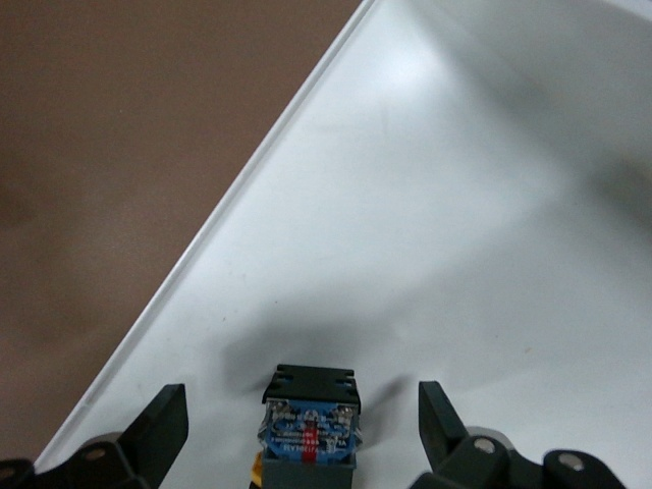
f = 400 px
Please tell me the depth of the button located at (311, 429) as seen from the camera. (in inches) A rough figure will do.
The distance from the camera to the button located at (311, 429) is 6 in.
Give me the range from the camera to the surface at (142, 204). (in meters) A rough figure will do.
The surface at (142, 204) sits 0.23 m from the camera.
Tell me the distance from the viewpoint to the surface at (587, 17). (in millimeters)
The surface at (587, 17) is at a depth of 156 mm.
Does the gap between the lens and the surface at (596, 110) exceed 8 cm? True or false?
True.
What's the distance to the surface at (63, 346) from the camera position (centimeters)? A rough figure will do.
The estimated depth of the surface at (63, 346) from the camera is 24 cm.
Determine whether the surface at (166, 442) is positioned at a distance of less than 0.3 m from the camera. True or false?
True.
